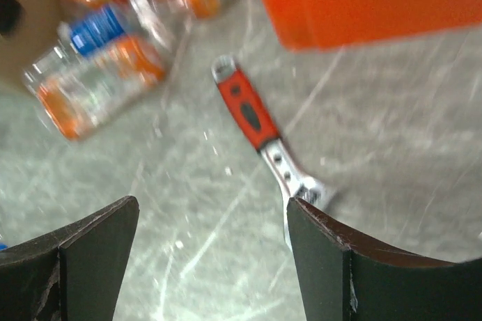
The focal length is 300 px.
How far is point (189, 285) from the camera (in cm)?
30.8
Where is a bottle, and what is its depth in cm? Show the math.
Position in the image: (84, 93)
Endpoints: (87, 60), (118, 107)
Size in pixels = sqrt((118 - 87)^2 + (107 - 60)^2) = 56 px
True size: about 6.9 cm
Distance from the camera = focal length * true size / size in pixels = 300 * 6.9 / 56 = 37.0 cm
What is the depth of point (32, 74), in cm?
43.3
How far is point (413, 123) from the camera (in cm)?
27.2
